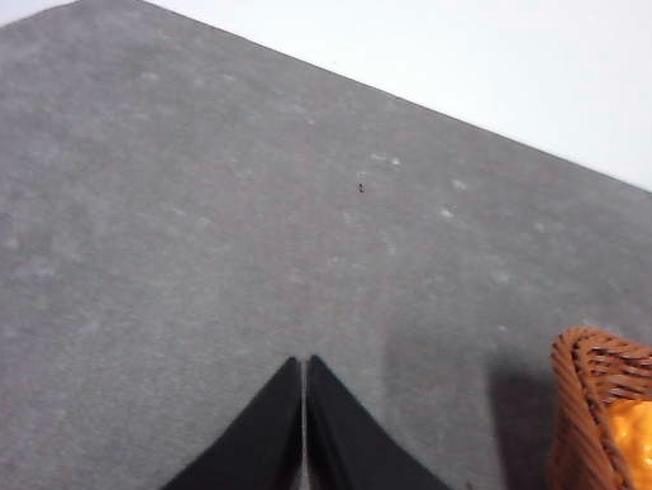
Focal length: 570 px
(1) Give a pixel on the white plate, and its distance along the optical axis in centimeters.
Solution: Not in the image
(2) How far does the basket lie from the point of view of this shot? I need it in centimeters. Digits only.
Solution: 22.9
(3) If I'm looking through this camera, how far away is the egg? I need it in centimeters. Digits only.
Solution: Not in the image
(4) What depth does the camera see point (613, 81) at? I need it in centimeters. Digits only.
Solution: 70.5
